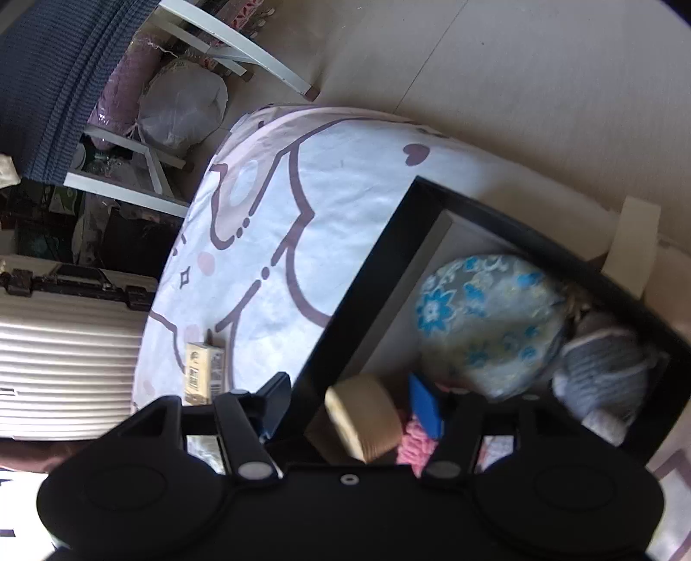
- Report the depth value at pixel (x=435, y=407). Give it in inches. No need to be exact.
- around 4 inches
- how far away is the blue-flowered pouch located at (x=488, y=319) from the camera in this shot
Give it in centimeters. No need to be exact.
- around 17 centimeters
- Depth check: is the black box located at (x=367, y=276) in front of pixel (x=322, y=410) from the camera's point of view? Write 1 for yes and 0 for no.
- 1
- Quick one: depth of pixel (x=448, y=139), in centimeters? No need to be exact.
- around 26 centimeters
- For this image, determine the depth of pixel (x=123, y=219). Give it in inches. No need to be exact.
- around 23 inches
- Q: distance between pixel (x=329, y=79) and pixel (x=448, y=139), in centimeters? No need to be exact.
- around 45 centimeters
